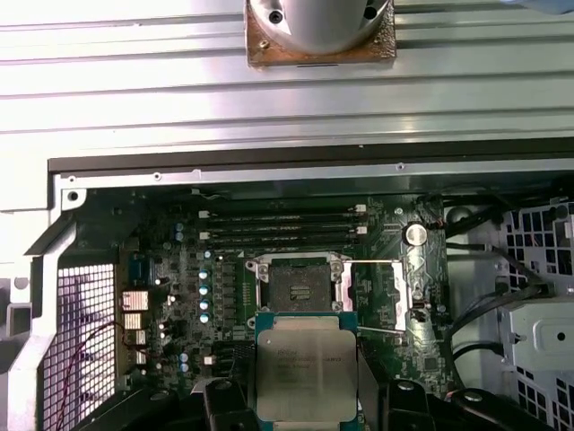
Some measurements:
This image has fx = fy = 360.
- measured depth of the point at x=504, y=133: 363 mm
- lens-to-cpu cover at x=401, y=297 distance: 297 mm
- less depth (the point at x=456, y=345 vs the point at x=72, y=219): the point at x=72, y=219
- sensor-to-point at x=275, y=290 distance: 340 mm
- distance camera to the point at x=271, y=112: 376 mm
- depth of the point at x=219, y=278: 343 mm
